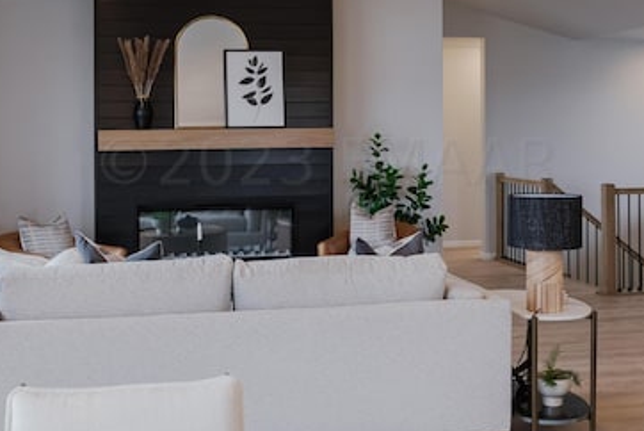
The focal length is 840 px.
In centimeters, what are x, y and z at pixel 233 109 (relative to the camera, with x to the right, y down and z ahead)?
(-74, -89, 702)

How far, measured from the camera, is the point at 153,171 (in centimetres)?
699

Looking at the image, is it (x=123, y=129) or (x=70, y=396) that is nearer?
(x=70, y=396)

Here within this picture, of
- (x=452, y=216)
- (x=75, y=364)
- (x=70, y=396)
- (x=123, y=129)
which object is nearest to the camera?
(x=70, y=396)

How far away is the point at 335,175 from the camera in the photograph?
741 centimetres

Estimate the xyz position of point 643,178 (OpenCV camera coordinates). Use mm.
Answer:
(3828, -437, 10007)

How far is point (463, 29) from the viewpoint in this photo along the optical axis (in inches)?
368

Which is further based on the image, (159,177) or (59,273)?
(159,177)

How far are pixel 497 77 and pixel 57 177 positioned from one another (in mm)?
4991

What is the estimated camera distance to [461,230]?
1044 centimetres

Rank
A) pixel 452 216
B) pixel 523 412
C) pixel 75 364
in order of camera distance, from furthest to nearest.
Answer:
pixel 452 216 > pixel 523 412 > pixel 75 364

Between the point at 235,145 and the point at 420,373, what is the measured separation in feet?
12.4

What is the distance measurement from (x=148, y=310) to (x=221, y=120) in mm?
3835

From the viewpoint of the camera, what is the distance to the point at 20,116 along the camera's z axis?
7.17m

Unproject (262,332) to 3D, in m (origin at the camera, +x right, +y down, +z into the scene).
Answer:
(-0.24, 0.47, 3.44)

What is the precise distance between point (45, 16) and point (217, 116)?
1731mm

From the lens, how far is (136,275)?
11.2 ft

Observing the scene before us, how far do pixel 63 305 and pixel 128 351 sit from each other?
0.32m

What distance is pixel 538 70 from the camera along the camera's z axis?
9.64m

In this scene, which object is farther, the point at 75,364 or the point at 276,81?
the point at 276,81

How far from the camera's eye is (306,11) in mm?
7076

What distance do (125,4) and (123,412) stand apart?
5.68m

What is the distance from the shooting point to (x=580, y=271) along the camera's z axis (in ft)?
32.6
